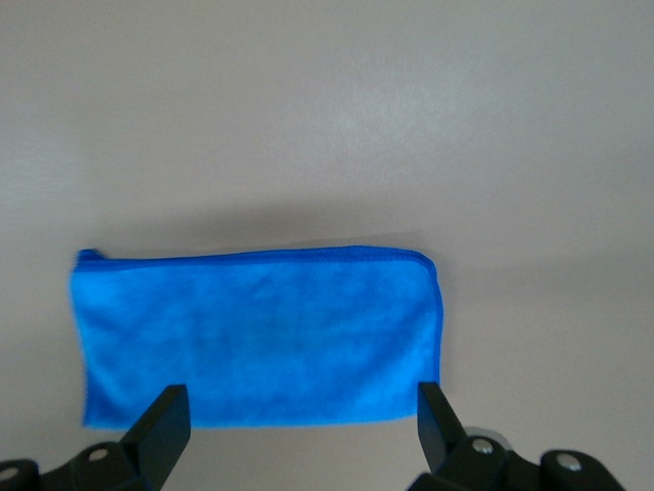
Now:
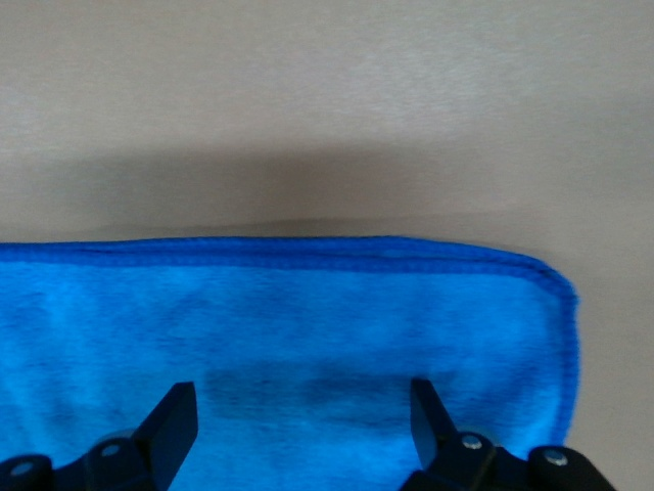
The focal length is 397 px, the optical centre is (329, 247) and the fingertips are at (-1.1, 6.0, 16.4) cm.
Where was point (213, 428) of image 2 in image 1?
[275, 344]
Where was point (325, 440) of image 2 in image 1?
[330, 345]
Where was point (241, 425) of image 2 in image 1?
[289, 341]
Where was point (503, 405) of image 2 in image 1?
[412, 322]
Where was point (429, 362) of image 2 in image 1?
[376, 303]
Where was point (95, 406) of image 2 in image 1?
[216, 337]
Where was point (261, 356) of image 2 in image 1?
[297, 305]
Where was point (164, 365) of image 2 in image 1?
[250, 313]
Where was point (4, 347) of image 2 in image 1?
[174, 307]
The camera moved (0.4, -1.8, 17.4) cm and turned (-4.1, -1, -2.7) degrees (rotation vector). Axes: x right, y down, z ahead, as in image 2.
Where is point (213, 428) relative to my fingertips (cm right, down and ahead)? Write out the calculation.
Same point in image 1: (275, 344)
Lens distortion: small
Corrected for the turn = (275, 344) rotated by (4.1, 1, 2.7) degrees = (279, 312)
Disparity in y = 312 - 428 = -116 px
Pixels from centre = 312 - 247 = 65 px
Depth = (focal length * move down - pixels from centre * move ahead) / disparity = (397 * (-1.8) - 65 * 17.4) / (-116) = (-714.6 - 1131) / (-116) = -1845.6 / (-116) = 15.9 cm
Right of the camera = (x - centre x) * depth / focal length = (213 - 329) * 15.9 / 397 = -4.6 cm
Down from the camera = (y - centre y) * depth / focal length = (428 - 247) * 15.9 / 397 = 7.2 cm
Offset = (right, down, depth) - fingertips = (-4.6, 7.2, 15.9) - (-1.1, 6.0, 16.4) = (-3.5, 1.2, -0.5) cm
Is that point where the fingertips would close? maybe
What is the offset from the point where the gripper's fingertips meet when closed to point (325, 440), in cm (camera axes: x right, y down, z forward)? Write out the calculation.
Same point in image 1: (330, 345)
Lens distortion: small
Corrected for the turn = (330, 345) rotated by (4.1, 1, 2.7) degrees = (333, 315)
Disparity in y = 315 - 440 = -125 px
Pixels from centre = 315 - 247 = 68 px
Depth = (focal length * move down - pixels from centre * move ahead) / disparity = (397 * (-1.8) - 68 * 17.4) / (-125) = (-714.6 - 1183.2) / (-125) = -1897.8 / (-125) = 15.2 cm
Right of the camera = (x - centre x) * depth / focal length = (325 - 329) * 15.2 / 397 = -0.2 cm
Down from the camera = (y - centre y) * depth / focal length = (440 - 247) * 15.2 / 397 = 7.4 cm
Offset = (right, down, depth) - fingertips = (-0.2, 7.4, 15.2) - (-1.1, 6.0, 16.4) = (0.9, 1.4, -1.2) cm
Is that point where the fingertips would close? maybe
